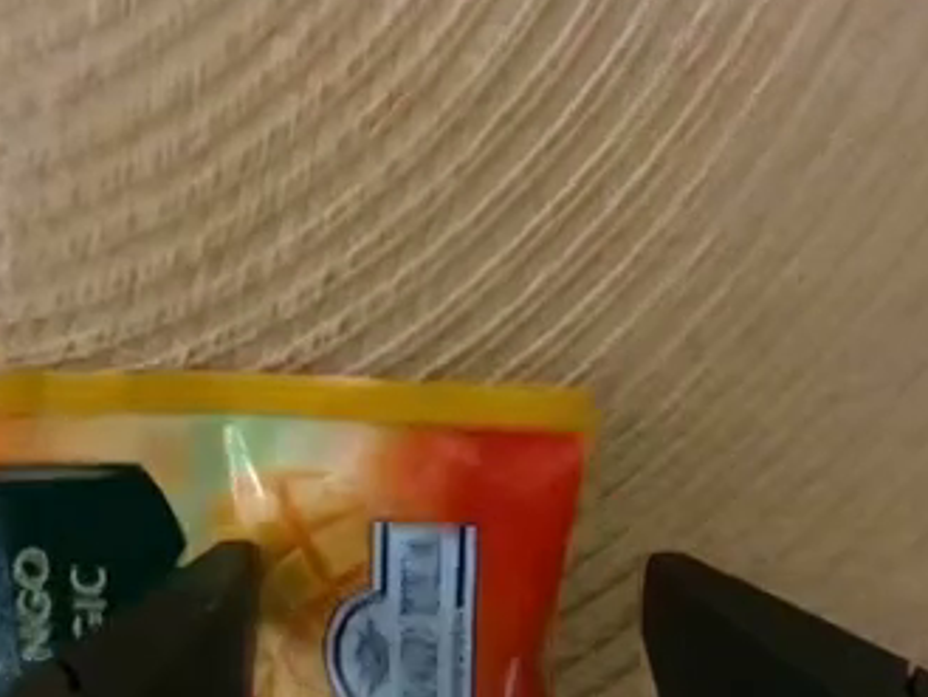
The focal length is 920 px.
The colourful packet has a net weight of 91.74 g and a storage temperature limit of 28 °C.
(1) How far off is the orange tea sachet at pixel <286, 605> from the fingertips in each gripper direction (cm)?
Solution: 2.1 centimeters left, then 0.4 centimeters down, then 0.3 centimeters forward
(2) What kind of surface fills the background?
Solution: A tan, wood-like surface
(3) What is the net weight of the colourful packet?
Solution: The net weight of the colourful packet is 91.74 g.
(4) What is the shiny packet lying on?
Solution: The tan surface
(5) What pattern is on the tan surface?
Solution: Curved, roughly parallel lines
